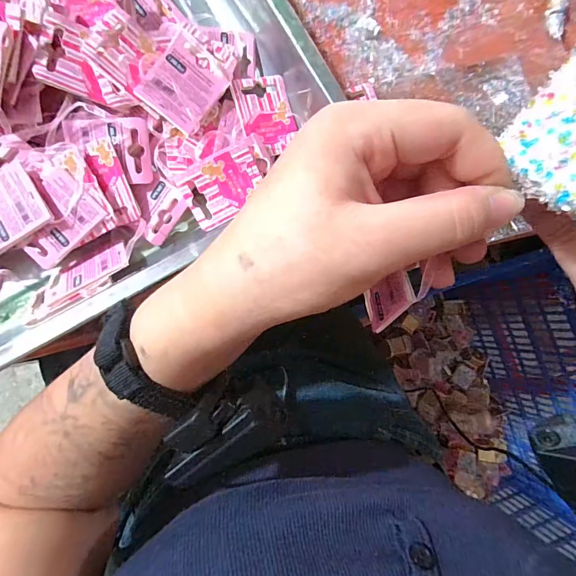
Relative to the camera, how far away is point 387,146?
12.4 cm

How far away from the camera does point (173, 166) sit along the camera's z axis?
262mm

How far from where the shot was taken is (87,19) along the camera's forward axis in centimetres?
24.8

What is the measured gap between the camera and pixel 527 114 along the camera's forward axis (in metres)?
0.135

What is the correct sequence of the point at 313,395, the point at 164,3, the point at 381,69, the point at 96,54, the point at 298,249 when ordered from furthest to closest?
the point at 313,395
the point at 381,69
the point at 164,3
the point at 96,54
the point at 298,249

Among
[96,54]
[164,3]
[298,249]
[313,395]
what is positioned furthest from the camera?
[313,395]

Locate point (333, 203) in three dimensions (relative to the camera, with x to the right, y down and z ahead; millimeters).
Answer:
(15, -29, 120)

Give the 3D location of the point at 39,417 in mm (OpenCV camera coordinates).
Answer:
(-135, 70, 193)

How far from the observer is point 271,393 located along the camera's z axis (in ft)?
1.140

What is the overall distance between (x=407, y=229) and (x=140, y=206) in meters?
0.213

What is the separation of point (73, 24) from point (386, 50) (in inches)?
9.70

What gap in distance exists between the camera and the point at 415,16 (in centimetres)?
32.7

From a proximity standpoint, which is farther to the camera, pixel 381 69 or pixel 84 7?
pixel 381 69

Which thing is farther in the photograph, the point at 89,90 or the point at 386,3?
the point at 386,3

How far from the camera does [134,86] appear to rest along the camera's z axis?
0.249 m

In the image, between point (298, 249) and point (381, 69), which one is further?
point (381, 69)

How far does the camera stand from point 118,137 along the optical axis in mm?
253

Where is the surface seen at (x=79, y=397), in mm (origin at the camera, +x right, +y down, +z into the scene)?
(-108, 57, 183)

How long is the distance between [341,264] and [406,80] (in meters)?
0.280

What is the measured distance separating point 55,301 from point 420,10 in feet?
1.289

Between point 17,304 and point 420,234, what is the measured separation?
0.278 m

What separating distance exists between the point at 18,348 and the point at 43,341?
15 millimetres

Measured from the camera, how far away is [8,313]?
0.841 feet
